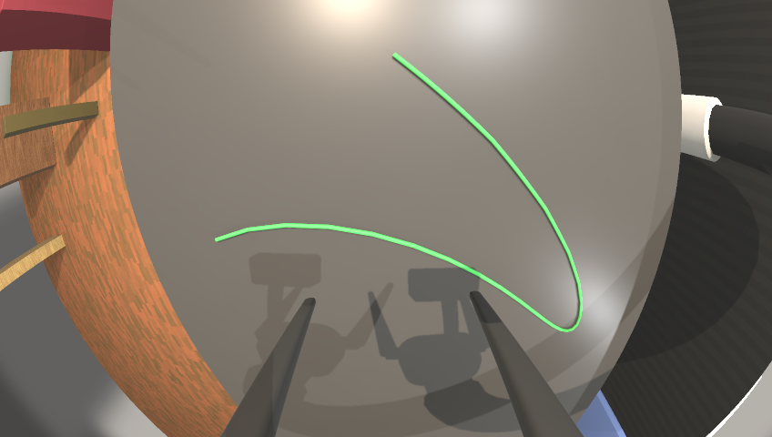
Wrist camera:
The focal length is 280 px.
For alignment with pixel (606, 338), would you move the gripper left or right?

right

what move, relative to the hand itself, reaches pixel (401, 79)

0.009 metres right / 0.118 metres up / 0.111 metres forward

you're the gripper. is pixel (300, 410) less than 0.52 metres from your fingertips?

yep

